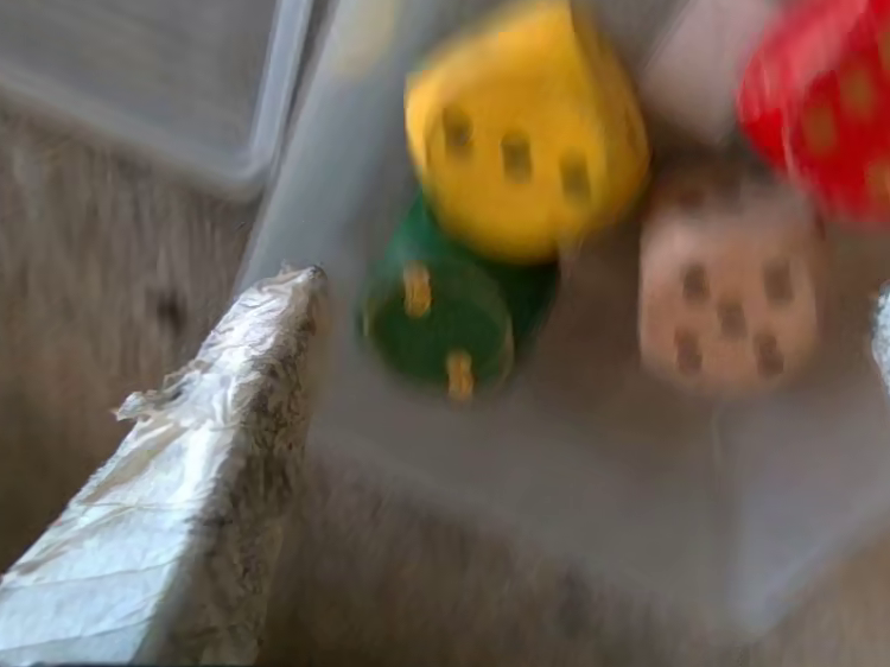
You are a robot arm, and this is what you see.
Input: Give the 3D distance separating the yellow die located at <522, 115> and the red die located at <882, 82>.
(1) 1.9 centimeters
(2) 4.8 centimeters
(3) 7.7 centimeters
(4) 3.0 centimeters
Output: 3
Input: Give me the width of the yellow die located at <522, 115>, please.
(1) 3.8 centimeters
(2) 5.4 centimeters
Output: 2
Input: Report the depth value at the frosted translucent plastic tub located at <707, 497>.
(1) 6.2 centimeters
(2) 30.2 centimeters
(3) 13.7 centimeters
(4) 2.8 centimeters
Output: 2
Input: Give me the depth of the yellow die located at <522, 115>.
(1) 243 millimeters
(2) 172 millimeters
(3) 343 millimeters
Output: 2
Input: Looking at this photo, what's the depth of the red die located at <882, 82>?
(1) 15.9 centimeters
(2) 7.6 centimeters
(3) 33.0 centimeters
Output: 1
